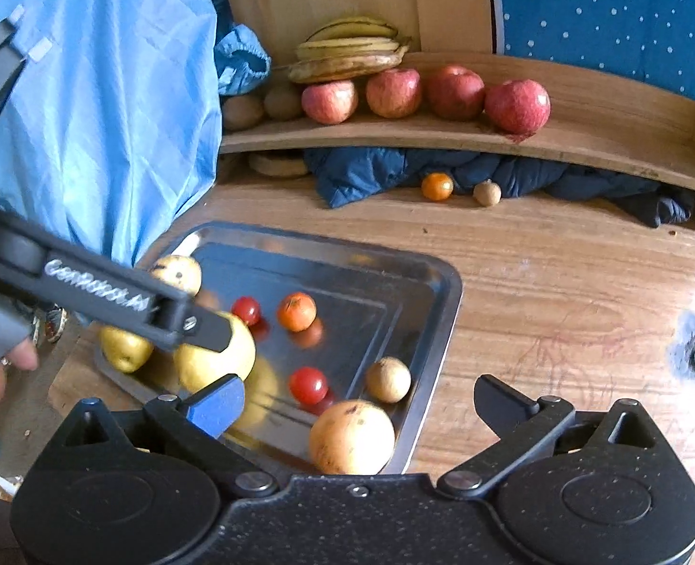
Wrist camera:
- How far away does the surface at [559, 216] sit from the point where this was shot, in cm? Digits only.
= 31.5
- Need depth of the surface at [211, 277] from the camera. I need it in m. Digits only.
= 0.332
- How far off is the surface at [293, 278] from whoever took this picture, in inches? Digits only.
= 12.3
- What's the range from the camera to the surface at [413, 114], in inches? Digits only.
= 14.7
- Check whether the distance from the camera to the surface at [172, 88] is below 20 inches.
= yes
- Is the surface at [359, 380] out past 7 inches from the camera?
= yes
